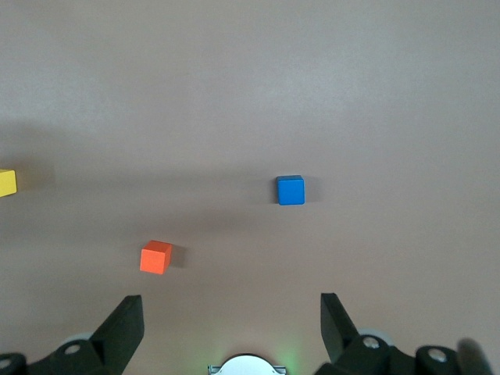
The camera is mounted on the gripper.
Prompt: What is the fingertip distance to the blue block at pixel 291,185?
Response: About 0.427m.

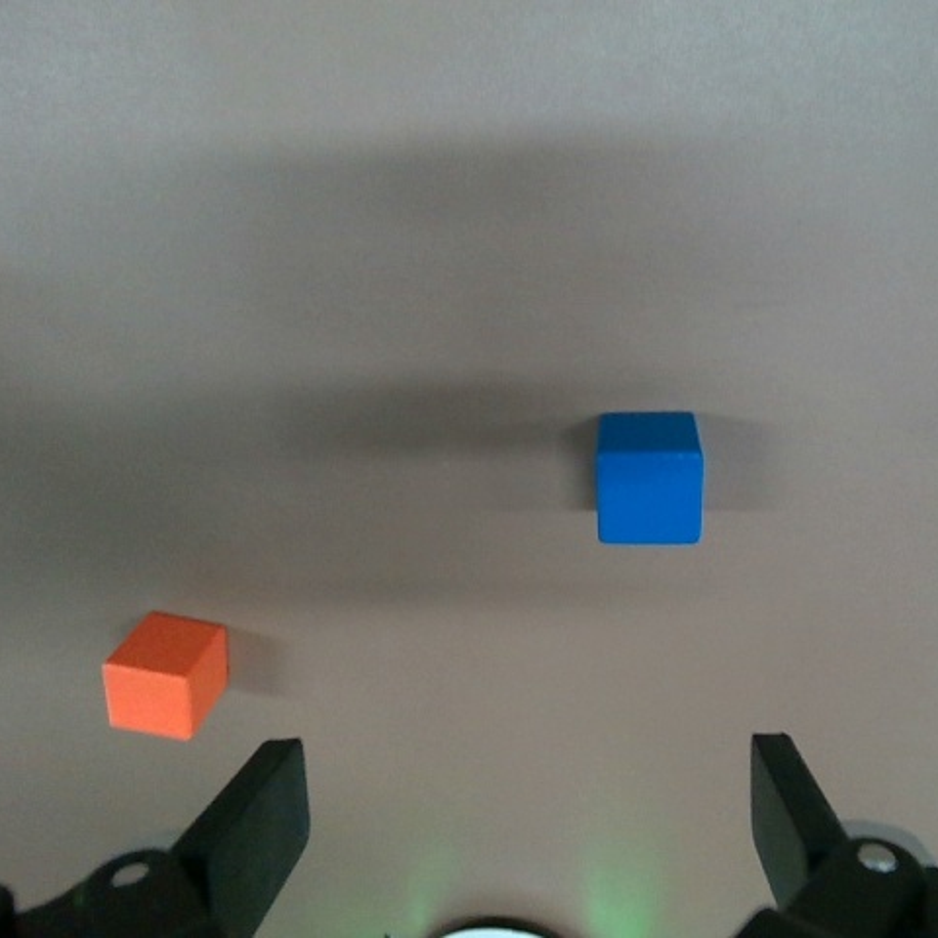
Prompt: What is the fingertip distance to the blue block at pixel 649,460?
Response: About 0.202m.

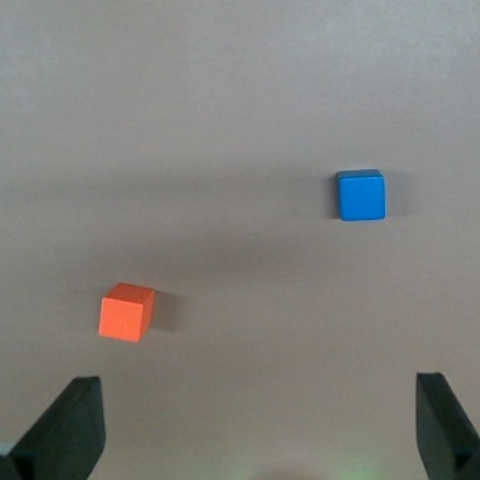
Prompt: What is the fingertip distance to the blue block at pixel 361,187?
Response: About 0.436m.

